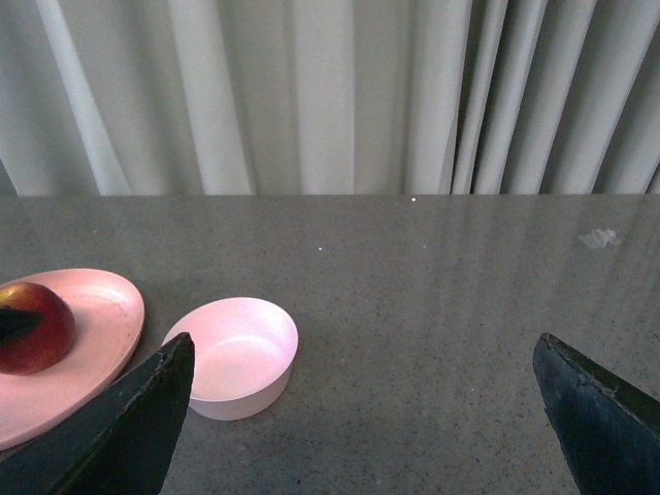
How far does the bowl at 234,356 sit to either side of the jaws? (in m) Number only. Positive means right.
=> -0.103
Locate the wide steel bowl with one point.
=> Can't see any wide steel bowl
